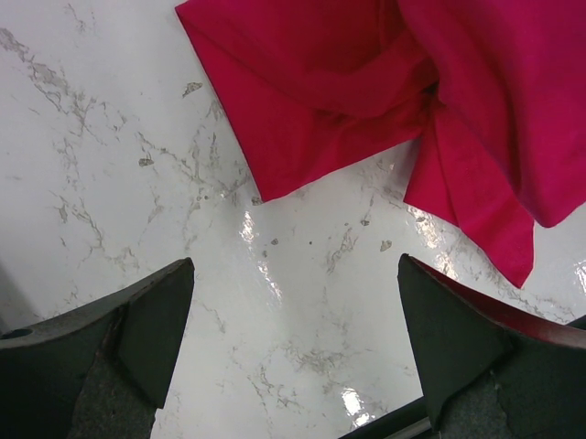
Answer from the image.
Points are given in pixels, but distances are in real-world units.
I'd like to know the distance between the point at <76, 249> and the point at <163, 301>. My estimate is 0.193 m.
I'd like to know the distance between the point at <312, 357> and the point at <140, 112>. My estimate is 0.229 m.
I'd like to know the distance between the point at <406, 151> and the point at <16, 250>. My estimate is 0.298 m.
